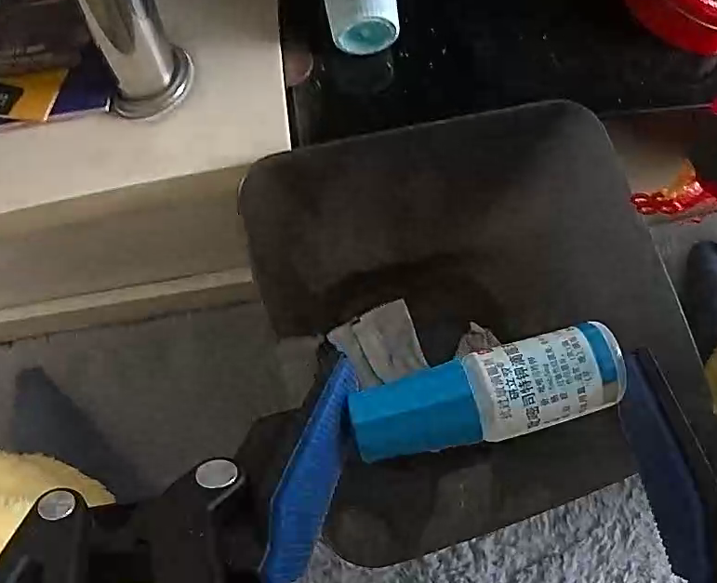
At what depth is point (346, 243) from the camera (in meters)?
0.260

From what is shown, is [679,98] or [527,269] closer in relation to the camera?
[527,269]

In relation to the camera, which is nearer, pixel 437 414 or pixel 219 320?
pixel 437 414

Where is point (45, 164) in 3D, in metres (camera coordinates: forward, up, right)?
(0.278, 0.062, -0.177)

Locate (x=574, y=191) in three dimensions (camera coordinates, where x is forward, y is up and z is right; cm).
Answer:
(26.5, 4.9, 10.6)

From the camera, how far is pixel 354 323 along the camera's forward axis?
9.88 inches

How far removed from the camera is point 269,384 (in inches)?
18.39

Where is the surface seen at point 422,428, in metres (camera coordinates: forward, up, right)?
(0.110, -0.027, 0.012)

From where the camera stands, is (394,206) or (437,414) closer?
(437,414)

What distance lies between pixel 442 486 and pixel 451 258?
102mm

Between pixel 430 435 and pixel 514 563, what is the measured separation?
387 millimetres

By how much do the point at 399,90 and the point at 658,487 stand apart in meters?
0.268

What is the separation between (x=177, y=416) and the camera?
459mm

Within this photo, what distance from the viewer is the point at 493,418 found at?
0.109m

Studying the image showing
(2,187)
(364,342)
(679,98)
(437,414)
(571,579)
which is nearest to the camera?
(437,414)

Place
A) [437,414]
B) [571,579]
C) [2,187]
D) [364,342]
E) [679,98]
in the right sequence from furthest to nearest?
1. [571,579]
2. [679,98]
3. [2,187]
4. [364,342]
5. [437,414]

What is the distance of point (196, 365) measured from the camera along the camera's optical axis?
470 mm

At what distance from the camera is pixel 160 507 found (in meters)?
0.075

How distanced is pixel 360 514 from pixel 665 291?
17.8cm

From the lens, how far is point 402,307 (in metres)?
0.254

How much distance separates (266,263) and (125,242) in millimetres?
138

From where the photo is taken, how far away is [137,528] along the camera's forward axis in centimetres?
7.6

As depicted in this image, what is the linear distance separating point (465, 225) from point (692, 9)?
0.213 m
